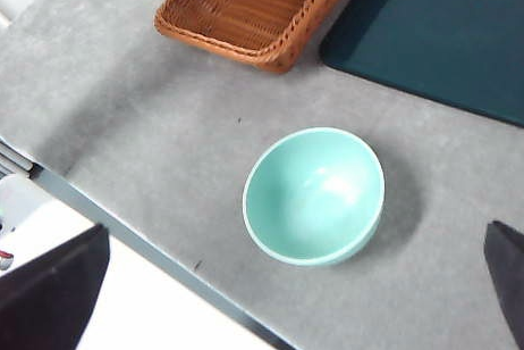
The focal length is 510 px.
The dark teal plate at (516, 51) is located 0.425 metres from the end effector's fingertips.
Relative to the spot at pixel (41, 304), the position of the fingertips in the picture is higher.
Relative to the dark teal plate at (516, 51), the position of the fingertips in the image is lower.
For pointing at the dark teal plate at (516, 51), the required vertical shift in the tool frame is down.
